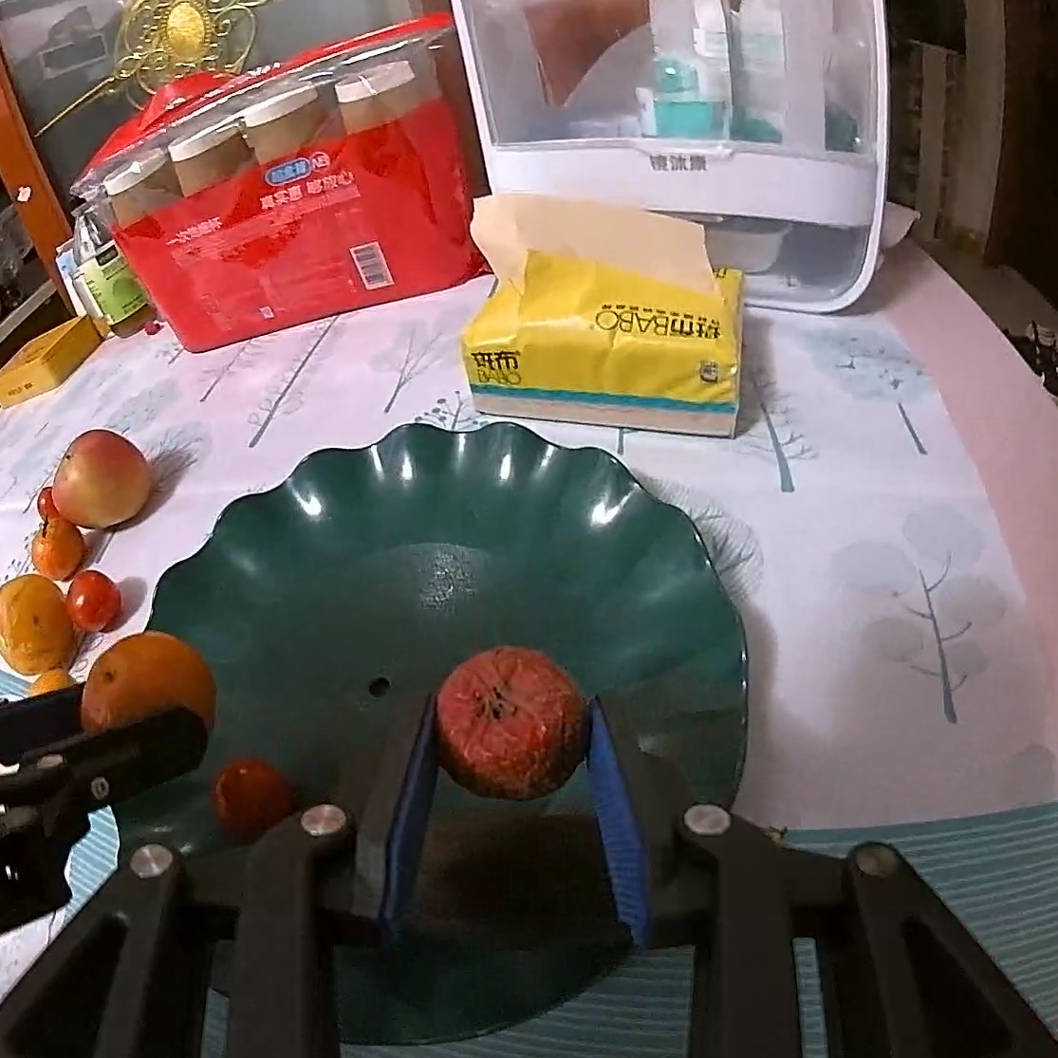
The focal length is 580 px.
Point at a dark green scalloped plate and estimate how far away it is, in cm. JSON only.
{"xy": [332, 596], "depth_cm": 23.7}
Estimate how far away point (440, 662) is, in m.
0.206
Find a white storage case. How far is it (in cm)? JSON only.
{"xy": [823, 190], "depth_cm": 24.2}
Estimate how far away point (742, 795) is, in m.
0.163
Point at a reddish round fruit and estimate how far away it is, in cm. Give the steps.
Pixel: (511, 716)
Edge pixels: (438, 728), (586, 717)
Apparent size = √((586 − 438)² + (728 − 717)²) = 148 px
Actual size ≈ 2.9 cm
Distance from the camera = focal length × actual size / apparent size = 580 × 2.9 / 148 = 11.4 cm
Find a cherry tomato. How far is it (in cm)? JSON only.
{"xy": [90, 596], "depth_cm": 24.4}
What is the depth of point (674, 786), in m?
0.089
